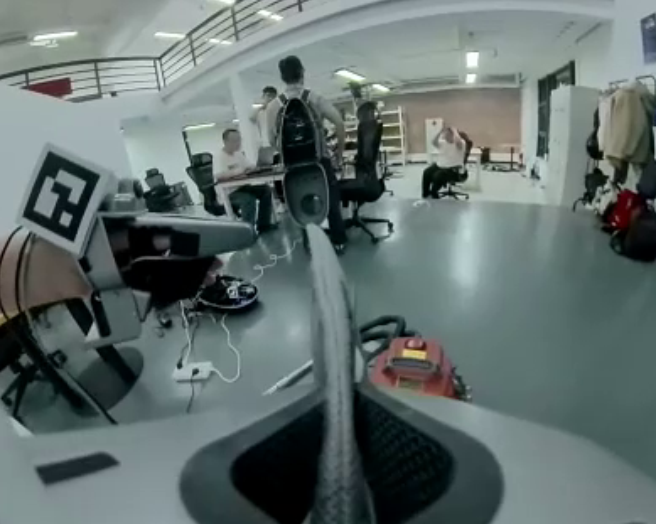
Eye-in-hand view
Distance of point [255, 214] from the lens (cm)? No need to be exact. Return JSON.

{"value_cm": 290}

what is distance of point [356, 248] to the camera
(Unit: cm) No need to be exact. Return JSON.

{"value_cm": 226}

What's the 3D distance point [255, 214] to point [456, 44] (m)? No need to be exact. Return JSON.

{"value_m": 4.48}

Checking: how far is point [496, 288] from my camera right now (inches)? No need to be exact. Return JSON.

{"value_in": 56}

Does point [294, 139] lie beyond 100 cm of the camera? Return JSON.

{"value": true}

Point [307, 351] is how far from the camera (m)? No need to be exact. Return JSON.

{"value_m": 1.28}

